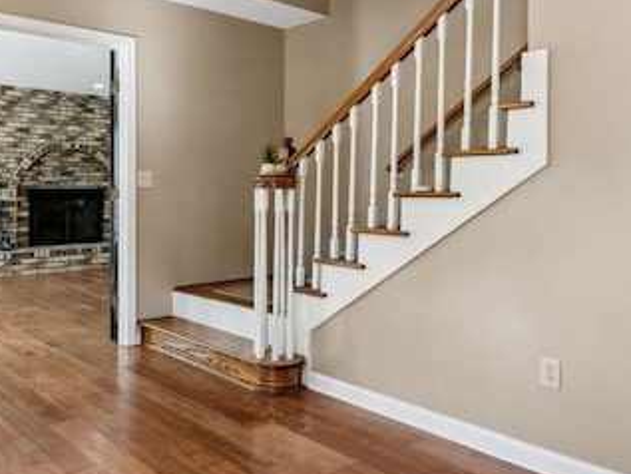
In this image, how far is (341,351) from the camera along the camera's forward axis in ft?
10.5

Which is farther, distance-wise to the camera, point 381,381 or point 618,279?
point 381,381

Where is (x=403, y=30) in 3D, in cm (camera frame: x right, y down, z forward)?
(57, -140, 397)

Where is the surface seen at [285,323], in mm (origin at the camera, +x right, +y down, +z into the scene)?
(-185, 478, 3334)

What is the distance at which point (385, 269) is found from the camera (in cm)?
295

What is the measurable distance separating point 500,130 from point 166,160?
2.37m

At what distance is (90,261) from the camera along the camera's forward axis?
26.0ft

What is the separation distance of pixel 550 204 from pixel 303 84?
2758 millimetres

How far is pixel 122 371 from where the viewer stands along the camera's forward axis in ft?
11.4

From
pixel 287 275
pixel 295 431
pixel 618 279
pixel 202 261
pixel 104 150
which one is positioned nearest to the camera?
pixel 618 279

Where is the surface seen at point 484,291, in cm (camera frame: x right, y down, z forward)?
(70, 22, 263)

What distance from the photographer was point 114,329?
4098mm

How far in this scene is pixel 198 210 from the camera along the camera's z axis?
433cm

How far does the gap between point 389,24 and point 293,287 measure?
6.57 feet

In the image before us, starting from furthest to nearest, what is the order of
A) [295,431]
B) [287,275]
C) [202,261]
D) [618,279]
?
1. [202,261]
2. [287,275]
3. [295,431]
4. [618,279]

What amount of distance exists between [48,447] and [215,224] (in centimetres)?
227

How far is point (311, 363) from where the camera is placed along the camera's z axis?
334cm

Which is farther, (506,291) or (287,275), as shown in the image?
(287,275)

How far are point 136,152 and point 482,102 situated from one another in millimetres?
2237

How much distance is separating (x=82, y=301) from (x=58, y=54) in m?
2.53

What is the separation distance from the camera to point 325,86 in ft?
15.0

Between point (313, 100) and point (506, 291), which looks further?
point (313, 100)

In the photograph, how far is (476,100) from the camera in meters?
3.20
